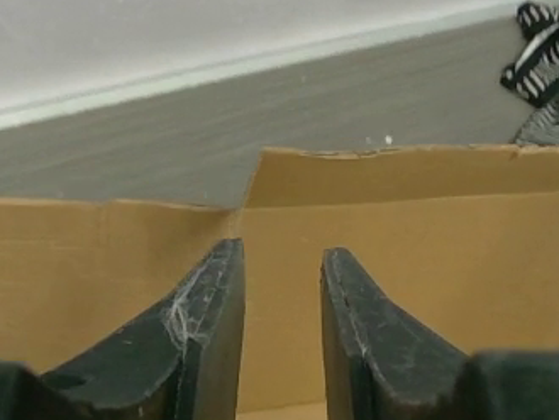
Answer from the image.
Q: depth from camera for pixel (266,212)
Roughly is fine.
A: 12 inches
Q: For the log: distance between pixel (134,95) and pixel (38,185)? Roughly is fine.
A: 5 inches
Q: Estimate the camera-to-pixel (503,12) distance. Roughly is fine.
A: 29 inches
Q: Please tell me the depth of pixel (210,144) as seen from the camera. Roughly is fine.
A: 22 inches
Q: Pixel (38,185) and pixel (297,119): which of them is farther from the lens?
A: pixel (297,119)
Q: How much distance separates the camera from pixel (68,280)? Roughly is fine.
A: 11 inches
